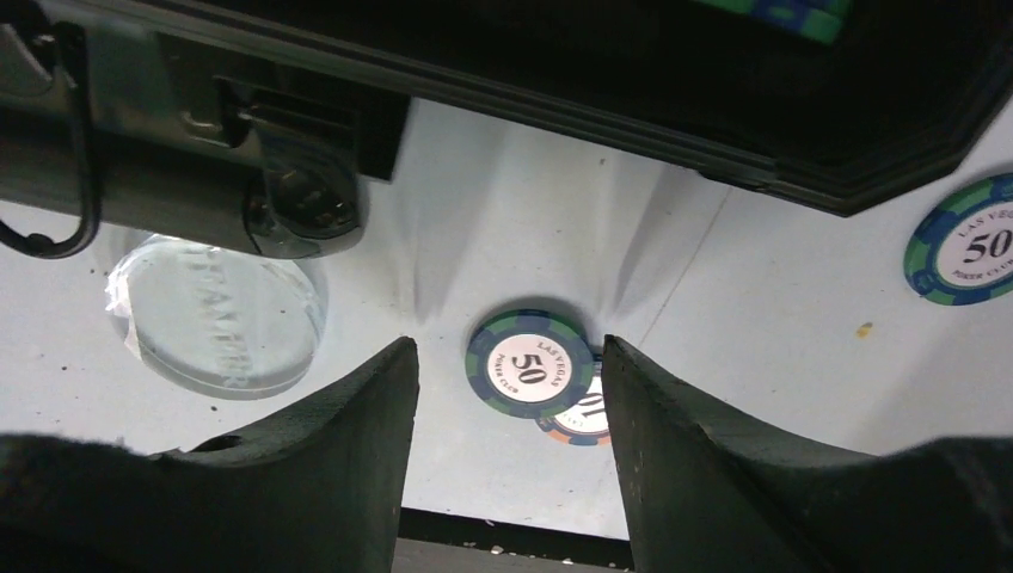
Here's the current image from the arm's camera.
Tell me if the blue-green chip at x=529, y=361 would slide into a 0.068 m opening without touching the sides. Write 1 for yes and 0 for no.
1
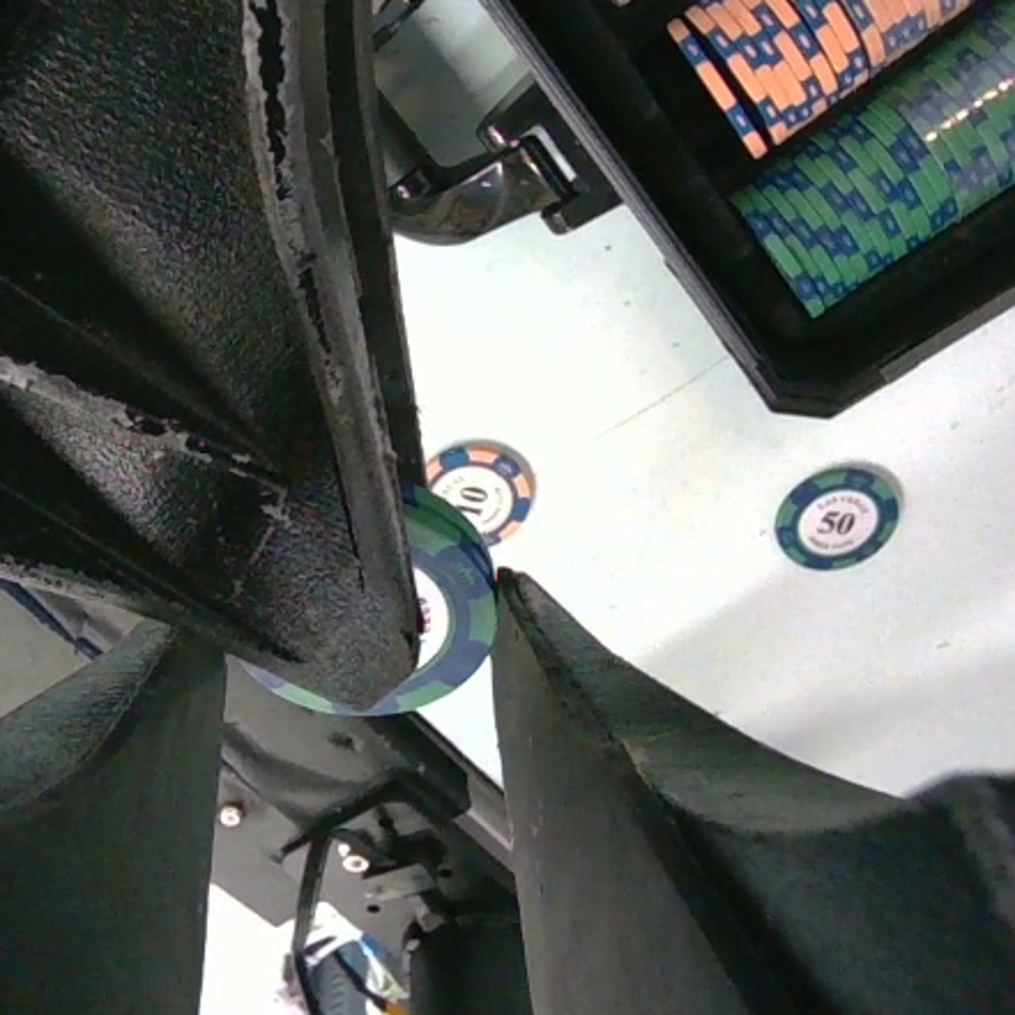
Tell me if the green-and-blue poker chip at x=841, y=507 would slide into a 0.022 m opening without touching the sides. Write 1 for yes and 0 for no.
0
